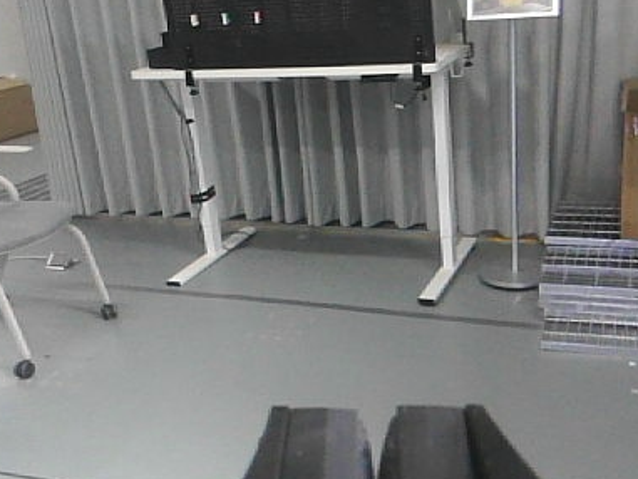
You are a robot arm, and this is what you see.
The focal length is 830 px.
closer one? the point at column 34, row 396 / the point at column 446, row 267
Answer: point at column 34, row 396
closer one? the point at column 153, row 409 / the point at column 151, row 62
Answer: point at column 153, row 409
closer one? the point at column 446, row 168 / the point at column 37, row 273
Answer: point at column 446, row 168
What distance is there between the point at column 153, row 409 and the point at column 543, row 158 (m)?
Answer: 1.76
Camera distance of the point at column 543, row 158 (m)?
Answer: 3.18
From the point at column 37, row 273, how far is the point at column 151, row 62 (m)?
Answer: 1.08
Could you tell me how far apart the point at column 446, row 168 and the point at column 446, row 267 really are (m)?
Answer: 0.38
